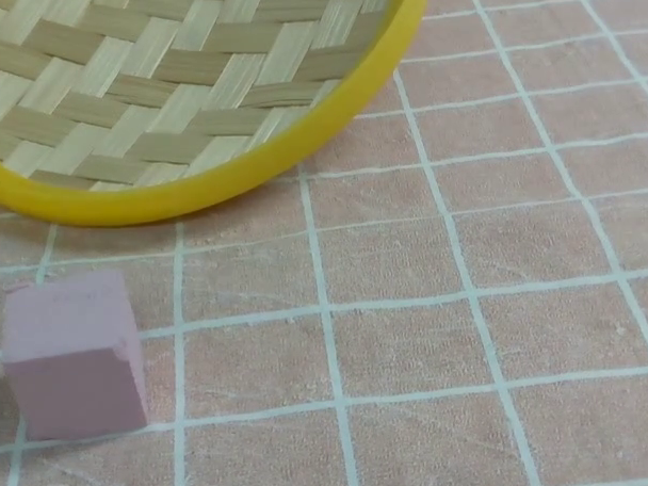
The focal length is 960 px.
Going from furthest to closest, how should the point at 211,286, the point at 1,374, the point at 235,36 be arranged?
the point at 235,36 > the point at 211,286 > the point at 1,374

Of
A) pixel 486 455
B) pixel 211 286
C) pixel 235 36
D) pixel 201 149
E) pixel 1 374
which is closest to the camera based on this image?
pixel 486 455

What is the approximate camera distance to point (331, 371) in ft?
0.999

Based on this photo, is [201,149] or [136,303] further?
[201,149]

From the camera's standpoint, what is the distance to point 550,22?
47.7 centimetres

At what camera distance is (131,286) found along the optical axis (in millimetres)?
339

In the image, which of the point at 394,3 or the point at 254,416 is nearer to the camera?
the point at 254,416

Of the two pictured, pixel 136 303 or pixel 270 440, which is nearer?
pixel 270 440

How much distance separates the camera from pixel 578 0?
1.615 ft

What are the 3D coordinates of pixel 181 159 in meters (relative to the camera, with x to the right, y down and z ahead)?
(-0.056, -0.033, 0.379)

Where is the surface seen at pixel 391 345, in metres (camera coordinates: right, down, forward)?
(0.022, 0.033, 0.313)

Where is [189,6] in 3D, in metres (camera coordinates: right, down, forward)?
(-0.063, -0.109, 0.453)

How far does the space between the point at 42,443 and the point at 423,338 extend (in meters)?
0.125

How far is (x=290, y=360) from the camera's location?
0.309m

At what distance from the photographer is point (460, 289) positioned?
13.07 inches

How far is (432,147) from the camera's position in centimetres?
40.0

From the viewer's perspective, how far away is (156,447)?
0.283 meters

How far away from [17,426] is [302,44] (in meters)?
0.199

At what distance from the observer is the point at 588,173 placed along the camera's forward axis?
0.381 metres

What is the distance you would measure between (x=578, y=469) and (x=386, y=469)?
5.3cm

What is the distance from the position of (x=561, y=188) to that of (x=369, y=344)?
0.110 meters

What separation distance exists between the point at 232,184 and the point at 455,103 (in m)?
0.118

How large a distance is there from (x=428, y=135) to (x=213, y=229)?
0.102 meters
